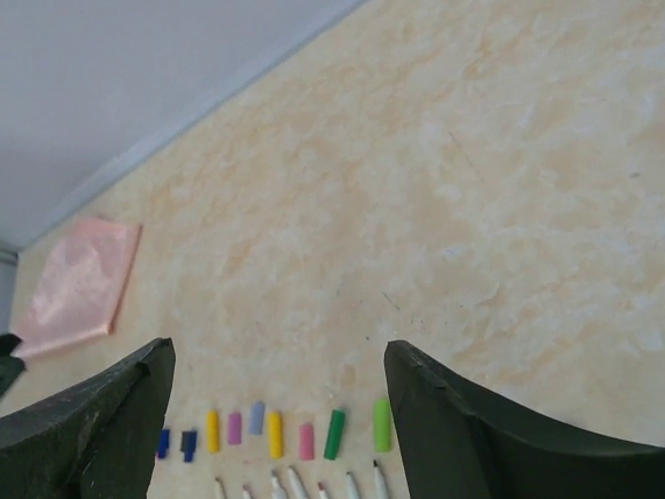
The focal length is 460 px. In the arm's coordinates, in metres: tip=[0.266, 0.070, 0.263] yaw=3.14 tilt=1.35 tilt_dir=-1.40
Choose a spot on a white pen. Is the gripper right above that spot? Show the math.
White pen: pixel (381, 490)
Spot straight below the gripper: (488, 423)
Offset right in the image ≈ -0.087 m
Offset up in the image ≈ -0.045 m
Image right, in the arm's axes = (cos(yaw), sin(yaw)) = (cos(3.14), sin(3.14)) = (-1.000, 0.002)
Image up, in the arm's axes = (-sin(yaw), cos(yaw)) = (-0.002, -1.000)
Move = offset right × image right + offset up × image up = -0.087 × (-1.000, 0.002) + (-0.045) × (-0.002, -1.000) = (0.087, 0.045) m
Goal = tip + move = (0.266, 0.070) + (0.087, 0.045) = (0.353, 0.115) m
Length of the move = √(0.087² + 0.045²) = 0.098 m
Lined up (within 0.02 m)? 0.098 ≥ 0.02, so no
